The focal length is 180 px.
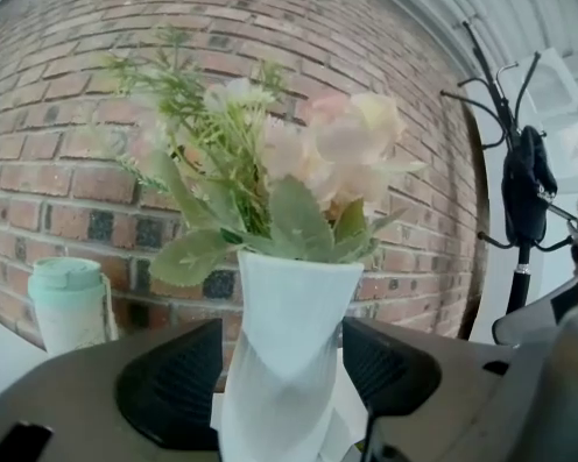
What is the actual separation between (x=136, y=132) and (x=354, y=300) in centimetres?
44.3

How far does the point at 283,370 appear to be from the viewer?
63mm

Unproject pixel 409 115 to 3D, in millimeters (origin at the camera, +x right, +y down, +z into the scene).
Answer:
(326, -313, 377)

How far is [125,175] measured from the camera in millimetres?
175

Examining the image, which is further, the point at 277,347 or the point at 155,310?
the point at 155,310

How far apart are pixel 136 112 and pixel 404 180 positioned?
1.683 ft

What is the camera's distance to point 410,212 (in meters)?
0.361

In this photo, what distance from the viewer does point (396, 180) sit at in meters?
0.343

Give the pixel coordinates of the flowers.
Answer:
(304,162)

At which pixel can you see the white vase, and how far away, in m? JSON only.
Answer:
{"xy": [296, 303], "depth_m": 0.061}

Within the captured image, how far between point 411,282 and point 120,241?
0.560m

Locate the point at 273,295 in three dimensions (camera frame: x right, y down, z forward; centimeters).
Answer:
(-0.6, 2.4, 6.2)

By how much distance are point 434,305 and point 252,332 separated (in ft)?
1.971

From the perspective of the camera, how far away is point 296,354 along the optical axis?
64 mm

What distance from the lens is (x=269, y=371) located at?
6.3 cm

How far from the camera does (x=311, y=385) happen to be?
0.209 ft

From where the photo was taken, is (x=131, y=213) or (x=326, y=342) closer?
(x=326, y=342)

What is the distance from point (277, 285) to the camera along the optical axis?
6.1 centimetres

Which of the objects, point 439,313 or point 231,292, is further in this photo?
point 439,313
